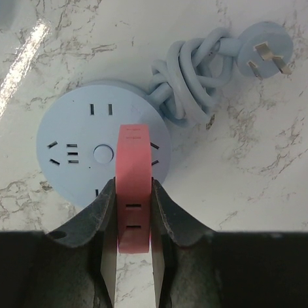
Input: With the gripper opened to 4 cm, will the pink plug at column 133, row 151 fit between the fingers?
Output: yep
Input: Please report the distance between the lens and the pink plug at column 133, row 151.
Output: About 12.3 cm from the camera.
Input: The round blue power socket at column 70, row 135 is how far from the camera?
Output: The camera is 18.3 cm from the round blue power socket at column 70, row 135.
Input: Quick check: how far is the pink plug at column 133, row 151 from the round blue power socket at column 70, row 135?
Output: Somewhere around 7.6 cm.
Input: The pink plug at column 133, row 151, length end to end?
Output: 7.2 cm or so.
